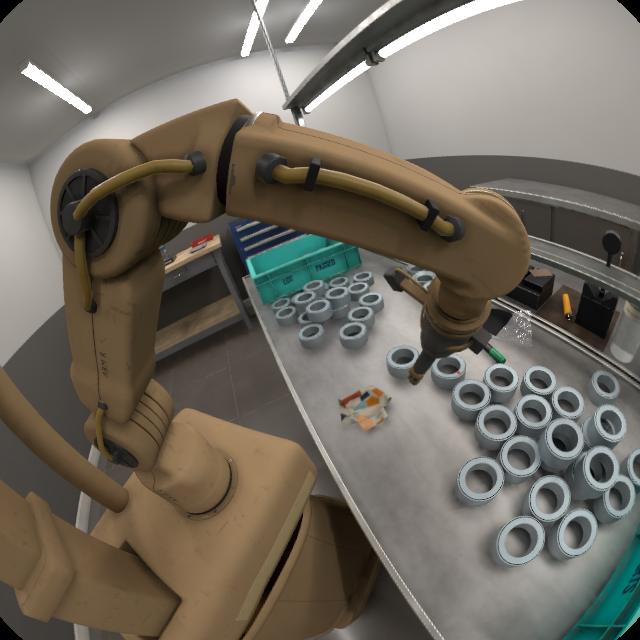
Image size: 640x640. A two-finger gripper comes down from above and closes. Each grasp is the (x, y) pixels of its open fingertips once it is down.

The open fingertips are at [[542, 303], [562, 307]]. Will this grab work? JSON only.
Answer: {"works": false, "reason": "finger_hits_object"}

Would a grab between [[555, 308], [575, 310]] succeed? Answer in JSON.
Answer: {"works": true}

